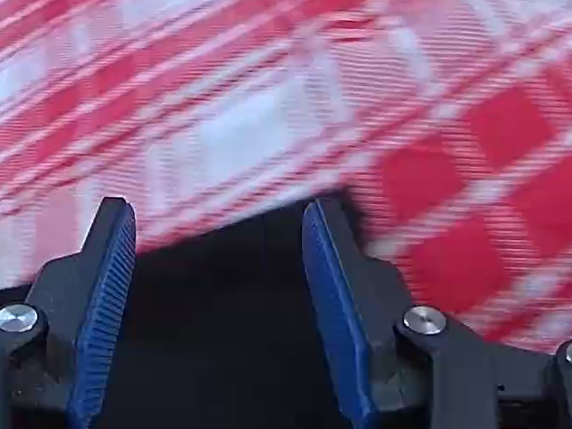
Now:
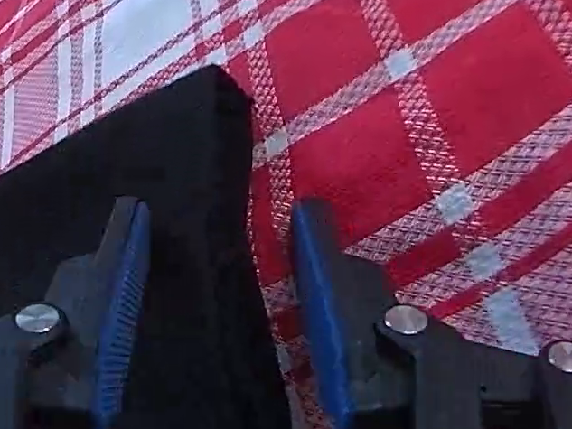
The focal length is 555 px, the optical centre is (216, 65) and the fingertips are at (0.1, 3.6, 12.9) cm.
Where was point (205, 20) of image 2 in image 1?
[310, 143]
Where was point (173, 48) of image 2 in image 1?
[280, 164]
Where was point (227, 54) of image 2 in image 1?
[336, 174]
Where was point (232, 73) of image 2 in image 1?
[346, 192]
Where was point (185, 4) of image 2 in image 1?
[288, 127]
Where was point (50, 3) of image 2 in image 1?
[128, 103]
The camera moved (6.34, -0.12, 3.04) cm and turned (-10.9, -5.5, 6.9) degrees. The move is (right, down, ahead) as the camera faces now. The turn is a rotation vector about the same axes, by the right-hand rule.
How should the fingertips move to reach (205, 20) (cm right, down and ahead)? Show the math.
In image 1: (310, 143)
Lens distortion: small
Corrected for the turn = (310, 143) rotated by (10.9, 5.5, -6.9) degrees = (368, 22)
Disparity in x = 368 − 205 = 163 px
Pixels from centre = 368 − 216 = 152 px
Depth = (focal length × move right − pixels from centre × move ahead) ÷ disparity = (555 × 6.34 − 152 × 3.04) ÷ 163 = (3518.7 − 462.08) ÷ 163 = 3056.62 ÷ 163 = 18.8 cm
Right of the camera = (x − centre x) × depth ÷ focal length = (205 − 216) × 18.8 ÷ 555 = -0.4 cm
Down from the camera = (y − centre y) × depth ÷ focal length = (20 − 65) × 18.8 ÷ 555 = -1.5 cm
Offset = (right, down, depth) − fingertips = (-0.4, -1.5, 18.8) − (0.1, 3.6, 12.9) = (-0.5, -5.1, 5.9) cm
Between the fingers? no
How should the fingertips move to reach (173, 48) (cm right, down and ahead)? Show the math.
In image 1: (280, 164)
Lens distortion: small
Corrected for the turn = (280, 164) rotated by (10.9, 5.5, -6.9) degrees = (339, 47)
Disparity in x = 339 − 173 = 166 px
Pixels from centre = 339 − 216 = 123 px
Depth = (focal length × move right − pixels from centre × move ahead) ÷ disparity = (555 × 6.34 − 123 × 3.04) ÷ 166 = (3518.7 − 373.92) ÷ 166 = 3144.78 ÷ 166 = 18.9 cm
Right of the camera = (x − centre x) × depth ÷ focal length = (173 − 216) × 18.9 ÷ 555 = -1.5 cm
Down from the camera = (y − centre y) × depth ÷ focal length = (48 − 65) × 18.9 ÷ 555 = -0.6 cm
Offset = (right, down, depth) − fingertips = (-1.5, -0.6, 18.9) − (0.1, 3.6, 12.9) = (-1.6, -4.2, 6.0) cm
Between the fingers? no
